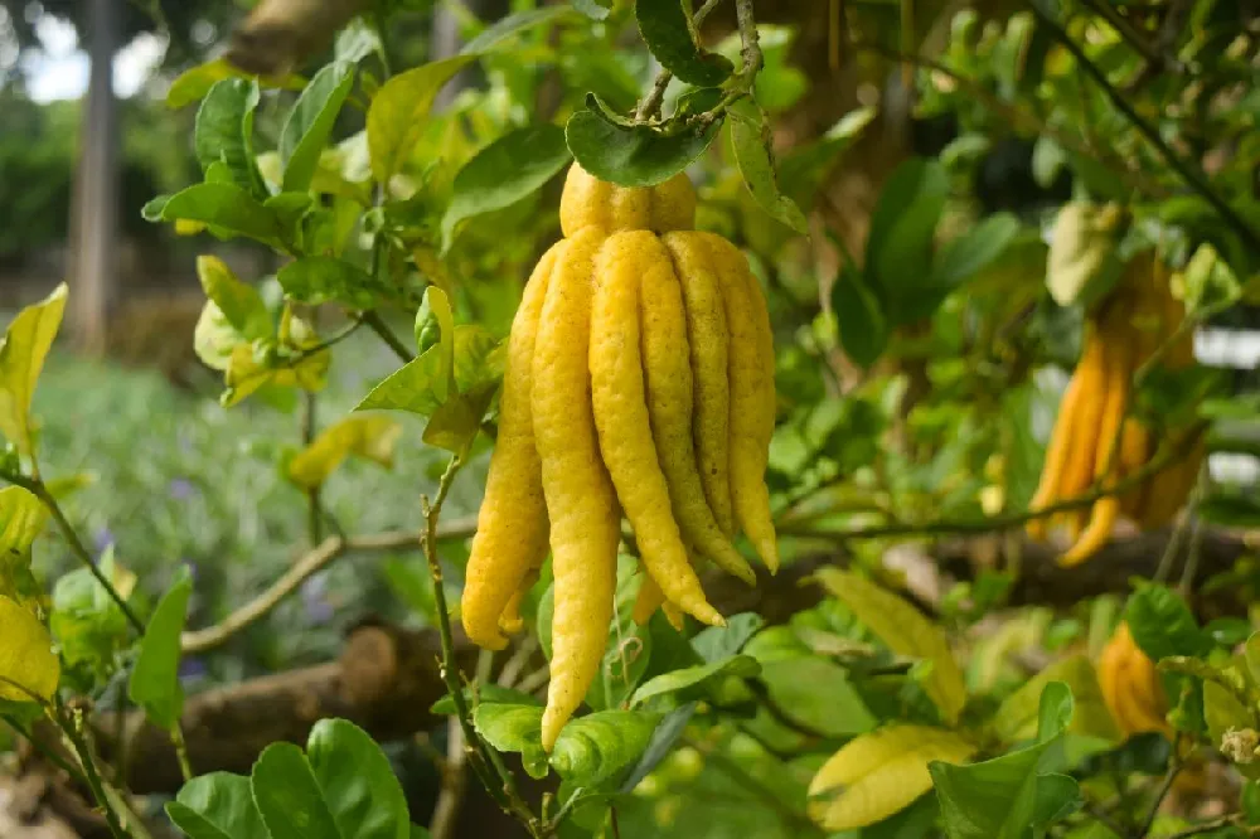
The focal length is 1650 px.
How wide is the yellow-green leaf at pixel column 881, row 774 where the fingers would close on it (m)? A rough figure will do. 0.03 meters
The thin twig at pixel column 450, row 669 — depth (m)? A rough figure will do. 0.51 meters
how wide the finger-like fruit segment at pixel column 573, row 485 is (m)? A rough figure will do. 0.02 meters
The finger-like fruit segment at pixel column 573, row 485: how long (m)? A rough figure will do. 0.14 meters
